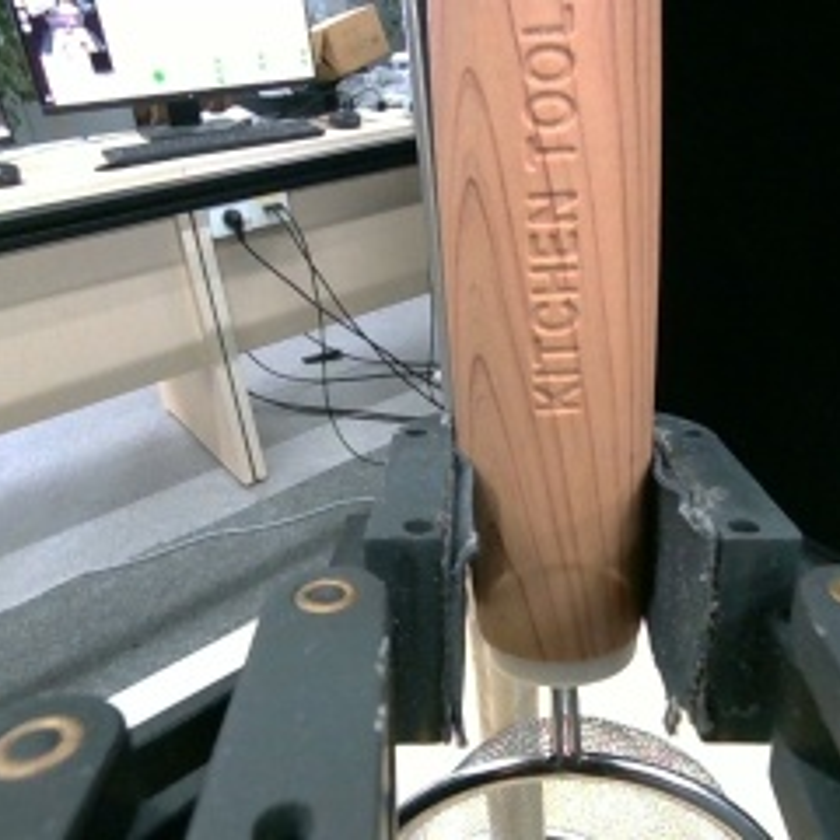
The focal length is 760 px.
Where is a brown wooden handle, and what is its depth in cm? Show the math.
Location: (551, 330)
Edges: (449, 341), (656, 341)
Apparent size = 656 − 449 = 207 px
Real size ≈ 2.5 cm
Depth = focal length × real size ÷ apparent size = 760 × 2.5 ÷ 207 = 9.2 cm
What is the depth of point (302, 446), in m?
1.983
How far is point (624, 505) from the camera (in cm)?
9.3
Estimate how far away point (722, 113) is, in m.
0.554
